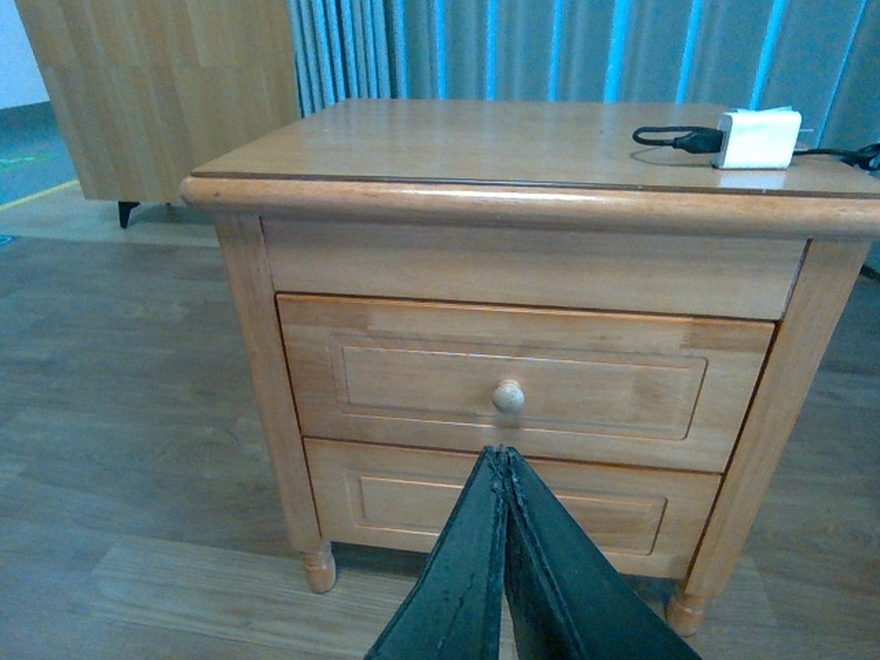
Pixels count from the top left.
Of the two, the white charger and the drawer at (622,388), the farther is the drawer.
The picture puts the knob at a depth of 419 mm.
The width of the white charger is 50 mm.
